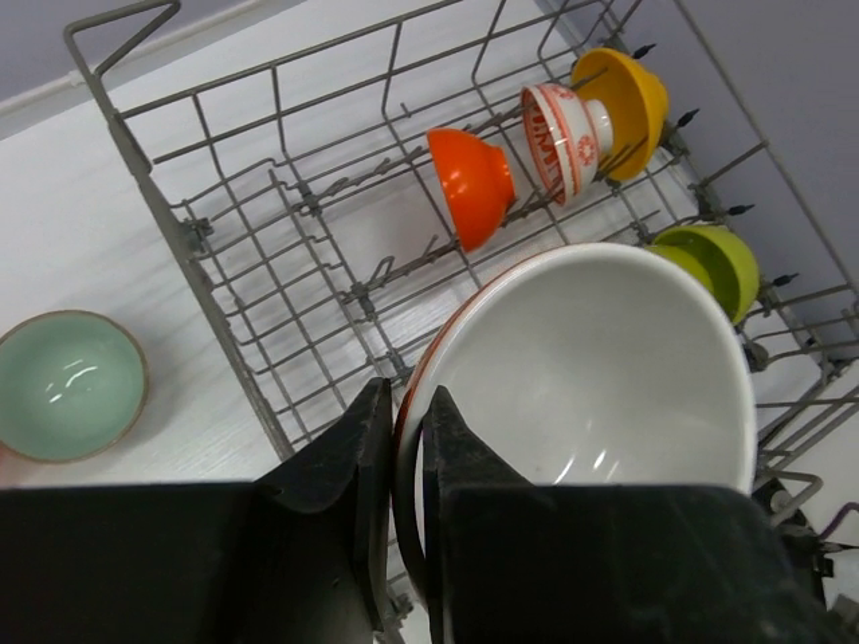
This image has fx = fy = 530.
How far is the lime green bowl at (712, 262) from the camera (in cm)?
47.2
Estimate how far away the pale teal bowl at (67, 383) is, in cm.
41.7
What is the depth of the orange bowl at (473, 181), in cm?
43.8
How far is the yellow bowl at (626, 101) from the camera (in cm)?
47.8
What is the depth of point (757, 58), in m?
0.529
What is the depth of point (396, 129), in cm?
54.2
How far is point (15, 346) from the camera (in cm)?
40.7
